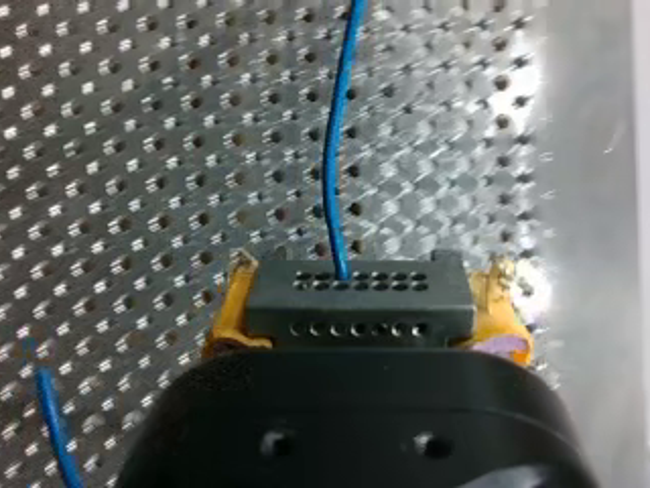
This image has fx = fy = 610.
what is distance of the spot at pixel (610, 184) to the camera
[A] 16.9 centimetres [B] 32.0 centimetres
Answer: B
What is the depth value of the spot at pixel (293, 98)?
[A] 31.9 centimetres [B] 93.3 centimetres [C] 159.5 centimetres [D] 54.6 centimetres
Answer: A
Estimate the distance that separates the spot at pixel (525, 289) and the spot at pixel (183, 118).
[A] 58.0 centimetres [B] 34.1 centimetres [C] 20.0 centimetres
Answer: C
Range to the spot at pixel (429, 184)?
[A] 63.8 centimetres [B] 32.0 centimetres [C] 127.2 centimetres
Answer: B
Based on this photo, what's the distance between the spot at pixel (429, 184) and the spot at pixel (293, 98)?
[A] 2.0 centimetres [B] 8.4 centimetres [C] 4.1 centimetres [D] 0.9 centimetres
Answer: B
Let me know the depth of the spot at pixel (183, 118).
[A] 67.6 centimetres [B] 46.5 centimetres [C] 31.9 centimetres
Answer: C
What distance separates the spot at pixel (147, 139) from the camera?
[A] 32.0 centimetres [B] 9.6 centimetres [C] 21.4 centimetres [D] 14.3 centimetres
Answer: A
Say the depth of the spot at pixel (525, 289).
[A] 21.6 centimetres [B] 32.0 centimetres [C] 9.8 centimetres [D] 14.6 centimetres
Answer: B
